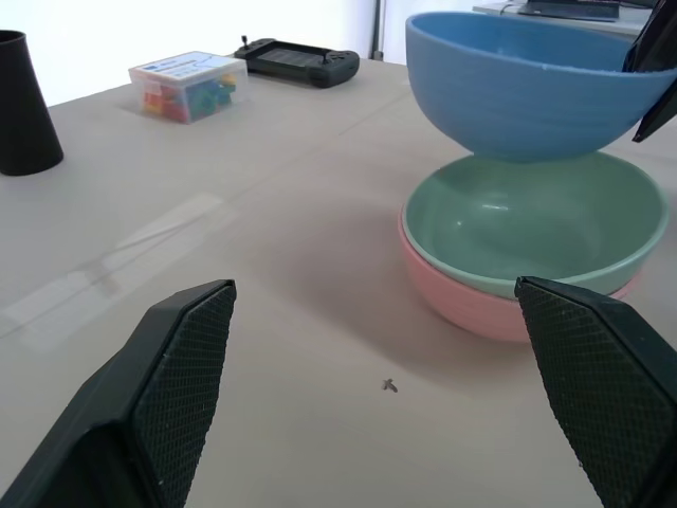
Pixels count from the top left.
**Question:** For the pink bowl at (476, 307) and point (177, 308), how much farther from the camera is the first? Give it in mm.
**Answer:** approximately 140 mm

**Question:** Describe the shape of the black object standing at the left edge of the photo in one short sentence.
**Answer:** It is roughly cylindrical, like a cup.

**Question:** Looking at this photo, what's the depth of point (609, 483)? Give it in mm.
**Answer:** approximately 68 mm

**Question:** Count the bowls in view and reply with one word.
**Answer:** Three

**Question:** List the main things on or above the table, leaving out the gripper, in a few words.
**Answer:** Bowls, black cup-like object, clear plastic box, black handheld controller

